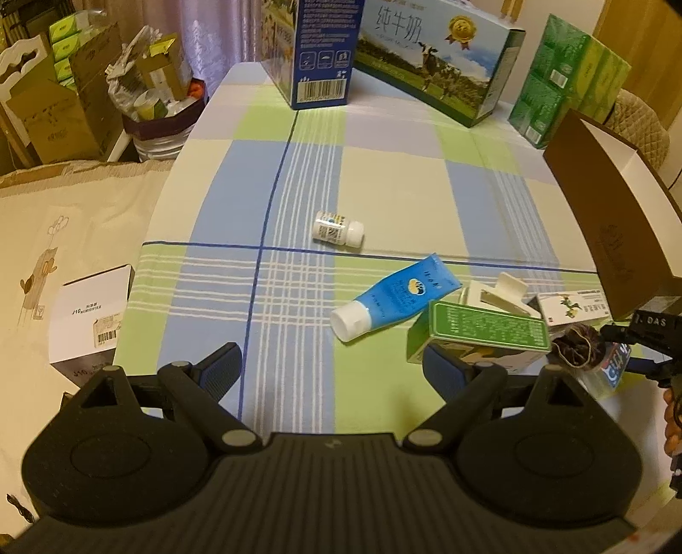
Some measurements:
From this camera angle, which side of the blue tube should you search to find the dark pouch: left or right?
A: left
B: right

B

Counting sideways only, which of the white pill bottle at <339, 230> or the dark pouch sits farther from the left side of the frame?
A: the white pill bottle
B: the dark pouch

B

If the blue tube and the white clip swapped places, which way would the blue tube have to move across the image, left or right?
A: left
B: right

B

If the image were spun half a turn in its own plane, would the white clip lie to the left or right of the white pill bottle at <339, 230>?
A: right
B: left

B

